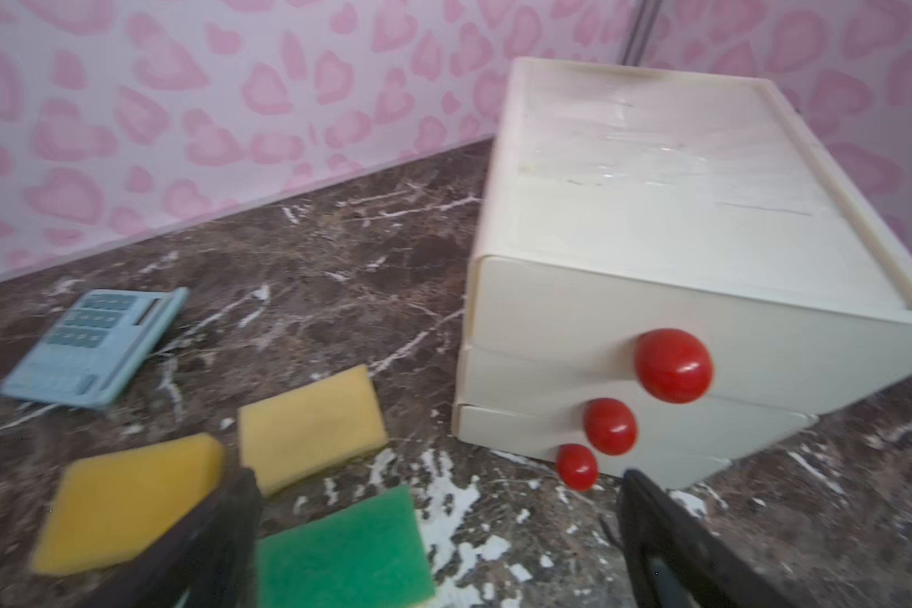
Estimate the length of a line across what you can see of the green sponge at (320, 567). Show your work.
Real size: about 11.2 cm
Opposite edges: (257, 584), (421, 542)
Apparent size = sqrt((421 - 257)^2 + (584 - 542)^2) = 169 px
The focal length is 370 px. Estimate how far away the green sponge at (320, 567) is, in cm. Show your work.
Distance = focal length * real size / apparent size = 370 * 11.2 / 169 = 24.5 cm
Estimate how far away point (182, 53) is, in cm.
42.2
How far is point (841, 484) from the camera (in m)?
0.308
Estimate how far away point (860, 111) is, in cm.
47.9
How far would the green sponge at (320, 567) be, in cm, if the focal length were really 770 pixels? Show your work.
Distance = focal length * real size / apparent size = 770 * 11.2 / 169 = 51.0 cm
